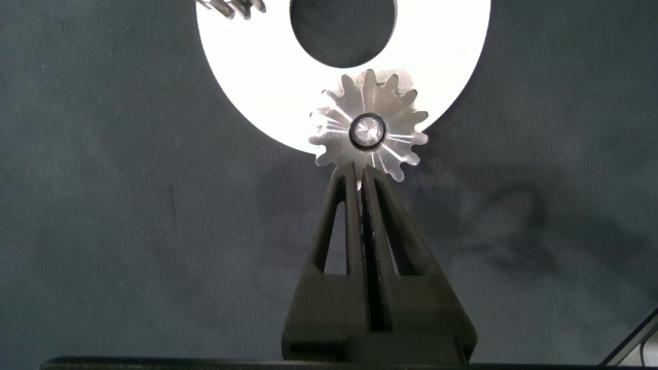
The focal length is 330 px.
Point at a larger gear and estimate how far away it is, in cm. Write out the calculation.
Pixel: (366, 134)
Edges: (311, 117), (415, 129)
Size in the image = √((415 − 311)² + (129 − 117)²) = 105 px
Actual size ≈ 4.2 cm
Depth = focal length × actual size / size in the image = 330 × 4.2 / 105 = 13.2 cm
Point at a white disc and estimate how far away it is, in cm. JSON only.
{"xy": [272, 78], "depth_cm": 16.4}
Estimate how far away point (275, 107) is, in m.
0.167
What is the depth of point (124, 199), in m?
0.185
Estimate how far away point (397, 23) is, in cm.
15.8
